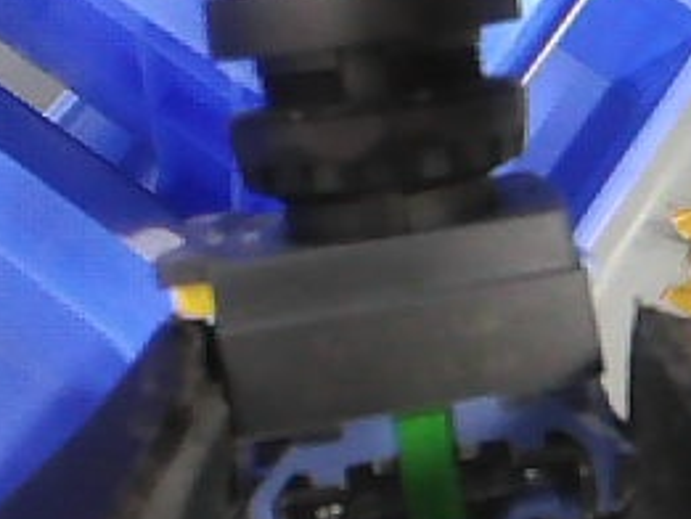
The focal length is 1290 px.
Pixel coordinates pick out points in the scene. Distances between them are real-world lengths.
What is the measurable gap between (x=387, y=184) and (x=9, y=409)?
30.6cm

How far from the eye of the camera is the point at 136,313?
23.9 centimetres

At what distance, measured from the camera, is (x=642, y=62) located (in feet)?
3.34

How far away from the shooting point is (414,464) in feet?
0.36

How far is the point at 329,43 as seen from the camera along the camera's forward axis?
0.351ft

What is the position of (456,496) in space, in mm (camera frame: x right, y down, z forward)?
(9, 20, 111)

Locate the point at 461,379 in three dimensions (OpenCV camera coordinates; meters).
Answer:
(0.010, 0.010, 0.109)

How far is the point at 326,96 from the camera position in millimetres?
111

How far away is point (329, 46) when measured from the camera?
0.11 meters

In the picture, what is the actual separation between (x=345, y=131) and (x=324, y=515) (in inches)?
1.30

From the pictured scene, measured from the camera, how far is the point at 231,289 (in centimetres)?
11.2

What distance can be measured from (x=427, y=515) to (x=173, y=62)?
176 mm

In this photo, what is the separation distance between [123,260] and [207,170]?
91 mm

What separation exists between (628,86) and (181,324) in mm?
975

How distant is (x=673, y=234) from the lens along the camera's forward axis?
129.3 centimetres

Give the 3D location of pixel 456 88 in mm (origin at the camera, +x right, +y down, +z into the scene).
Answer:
(10, -15, 111)

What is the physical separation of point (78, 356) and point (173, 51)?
156 mm

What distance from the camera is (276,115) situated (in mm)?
113
